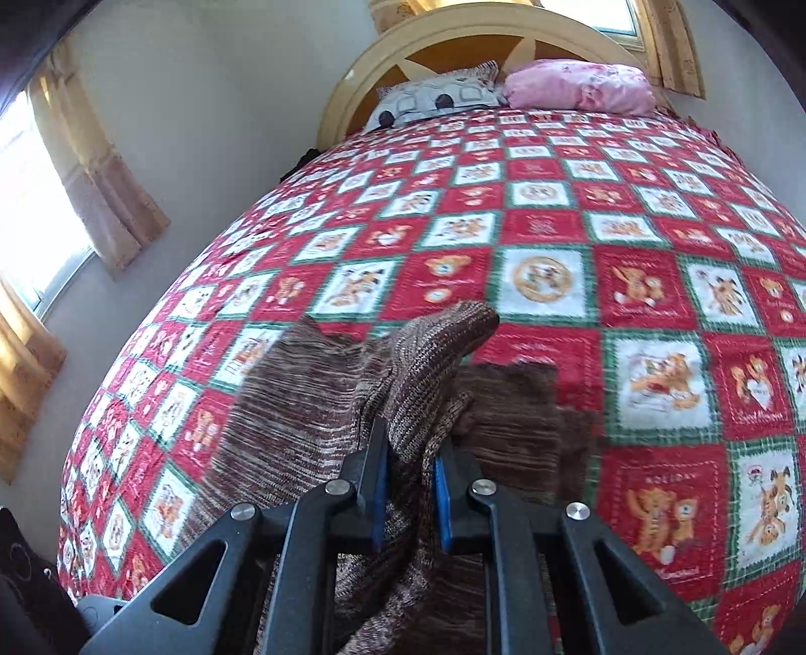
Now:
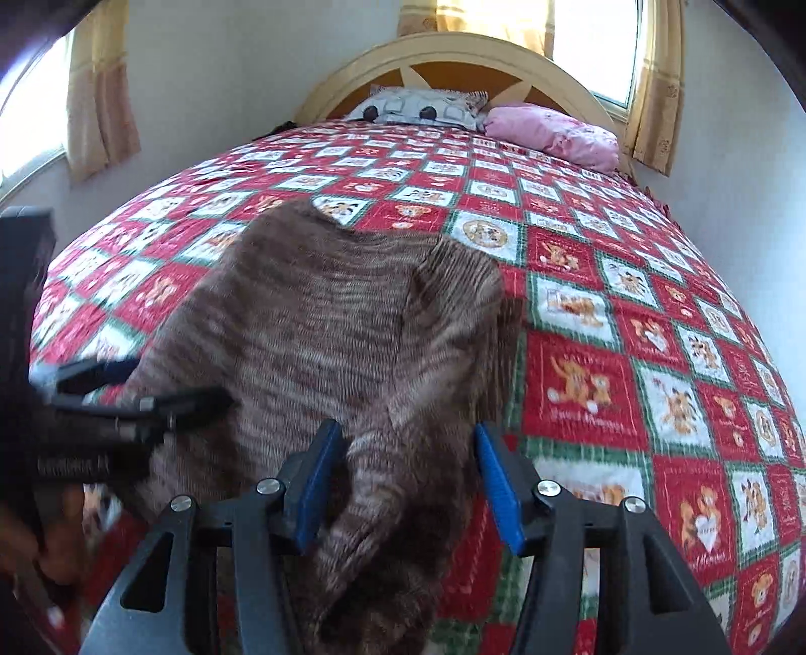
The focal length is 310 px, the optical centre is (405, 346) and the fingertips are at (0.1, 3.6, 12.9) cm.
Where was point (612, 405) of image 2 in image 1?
[693, 543]
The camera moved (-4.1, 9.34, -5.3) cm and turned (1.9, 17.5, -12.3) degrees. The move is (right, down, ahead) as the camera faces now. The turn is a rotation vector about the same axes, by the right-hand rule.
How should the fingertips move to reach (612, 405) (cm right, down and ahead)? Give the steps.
In image 1: (693, 543)
Lens distortion: too large to triangulate
Estimated depth ~ 16.6 cm
Right of the camera ~ 13.5 cm
Down from the camera ~ 3.9 cm
From the fingertips = (right, down, depth) - fingertips = (13.5, 3.9, 16.6) - (0.1, 3.6, 12.9) = (13.4, 0.3, 3.7) cm
Between the fingers? no
